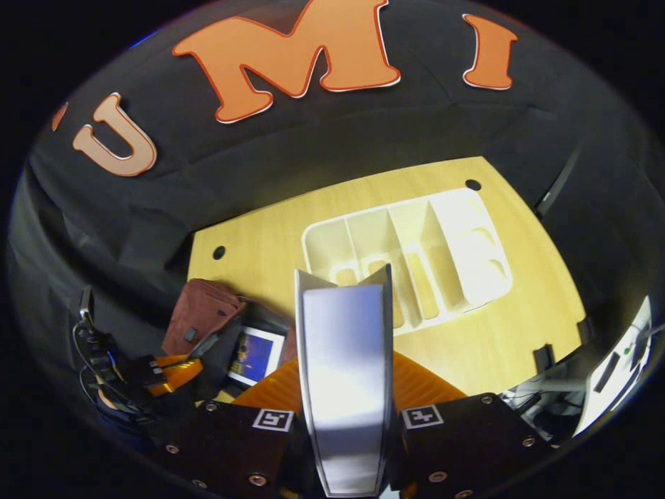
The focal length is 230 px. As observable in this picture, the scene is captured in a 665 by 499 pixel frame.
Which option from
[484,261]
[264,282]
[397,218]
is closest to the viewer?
[484,261]

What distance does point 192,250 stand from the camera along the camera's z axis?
0.765m

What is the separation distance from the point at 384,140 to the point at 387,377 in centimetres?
57.5

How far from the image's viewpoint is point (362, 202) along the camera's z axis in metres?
0.656

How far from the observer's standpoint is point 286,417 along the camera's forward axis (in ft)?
0.210

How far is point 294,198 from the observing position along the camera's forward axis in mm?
734

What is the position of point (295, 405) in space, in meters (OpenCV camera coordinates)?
(-0.018, 0.079, 0.080)

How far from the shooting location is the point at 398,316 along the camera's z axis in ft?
1.573

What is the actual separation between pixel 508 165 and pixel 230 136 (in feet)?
2.835

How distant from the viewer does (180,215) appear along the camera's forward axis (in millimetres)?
612

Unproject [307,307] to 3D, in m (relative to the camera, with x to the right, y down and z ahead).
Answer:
(-0.009, 0.024, 0.083)

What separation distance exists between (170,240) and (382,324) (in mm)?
853

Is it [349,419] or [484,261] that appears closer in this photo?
[349,419]

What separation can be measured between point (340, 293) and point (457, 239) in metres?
0.357

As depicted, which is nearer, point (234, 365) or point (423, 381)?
point (423, 381)

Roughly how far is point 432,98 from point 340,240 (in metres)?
0.420

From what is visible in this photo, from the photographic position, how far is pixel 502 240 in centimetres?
48.0

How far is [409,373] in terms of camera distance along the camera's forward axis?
0.102 meters

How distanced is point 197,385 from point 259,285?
14.11 inches

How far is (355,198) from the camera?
2.197ft

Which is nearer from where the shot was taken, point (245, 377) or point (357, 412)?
point (357, 412)

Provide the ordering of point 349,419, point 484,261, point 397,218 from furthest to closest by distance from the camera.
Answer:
point 397,218 > point 484,261 > point 349,419

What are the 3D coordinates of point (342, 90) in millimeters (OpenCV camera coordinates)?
(16, -351, 343)
